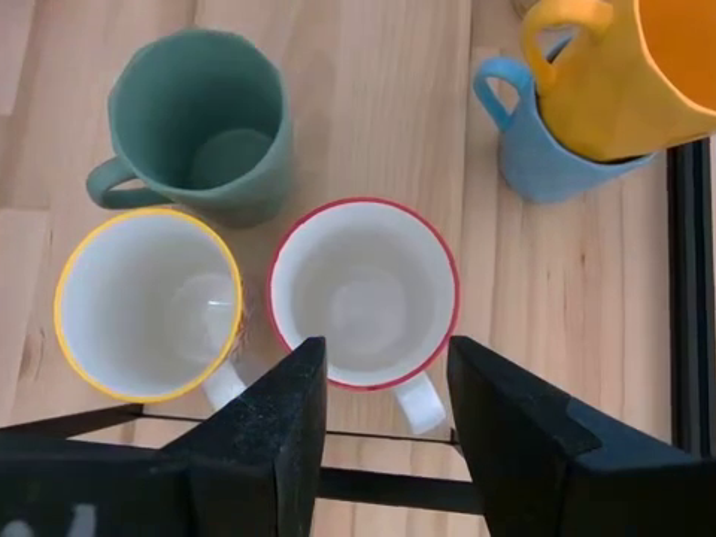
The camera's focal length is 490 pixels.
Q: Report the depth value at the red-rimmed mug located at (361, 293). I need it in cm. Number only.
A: 31.8
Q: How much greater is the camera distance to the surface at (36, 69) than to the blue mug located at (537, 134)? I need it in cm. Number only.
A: 9.8
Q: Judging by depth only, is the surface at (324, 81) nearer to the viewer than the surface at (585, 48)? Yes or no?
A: No
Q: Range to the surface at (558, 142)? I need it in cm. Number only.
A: 28.8
